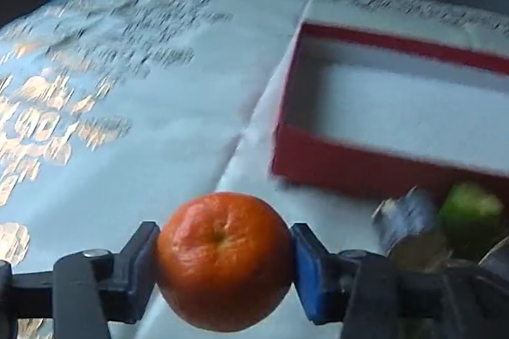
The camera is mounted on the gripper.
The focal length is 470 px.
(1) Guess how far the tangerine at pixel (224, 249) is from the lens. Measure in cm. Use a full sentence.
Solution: The tangerine at pixel (224, 249) appears at a camera distance of 11.9 cm.
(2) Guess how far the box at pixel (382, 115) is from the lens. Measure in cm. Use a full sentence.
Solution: The box at pixel (382, 115) appears at a camera distance of 33.8 cm.
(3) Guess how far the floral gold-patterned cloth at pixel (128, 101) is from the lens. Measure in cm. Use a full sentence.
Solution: The floral gold-patterned cloth at pixel (128, 101) appears at a camera distance of 34.1 cm.
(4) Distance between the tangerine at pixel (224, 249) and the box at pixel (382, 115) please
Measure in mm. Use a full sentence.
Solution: The segment joining the tangerine at pixel (224, 249) and the box at pixel (382, 115) has a length of 251 mm.
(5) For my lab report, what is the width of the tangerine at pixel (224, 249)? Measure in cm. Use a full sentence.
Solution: The width across the tangerine at pixel (224, 249) works out to 3.6 cm.
